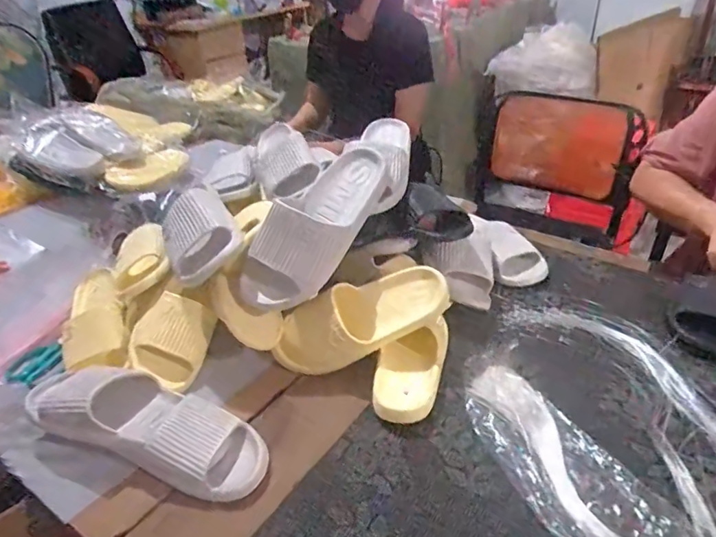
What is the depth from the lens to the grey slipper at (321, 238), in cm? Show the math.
Edges: (359, 147), (260, 311)
Physical size across the line of sight ≈ 27.5 cm
Size in pixels = √((359 - 260)² + (311 - 147)²) = 192 px
Focal length ≈ 520 px
Distance = focal length × physical size / size in pixels = 520 × 27.5 / 192 = 74.5 cm
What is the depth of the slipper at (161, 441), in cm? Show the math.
Edges: (43, 380), (262, 479)
Physical size across the line of sight ≈ 29.5 cm
Size in pixels = √((262 - 43)² + (479 - 380)²) = 240 px
Distance = focal length × physical size / size in pixels = 520 × 29.5 / 240 = 63.9 cm
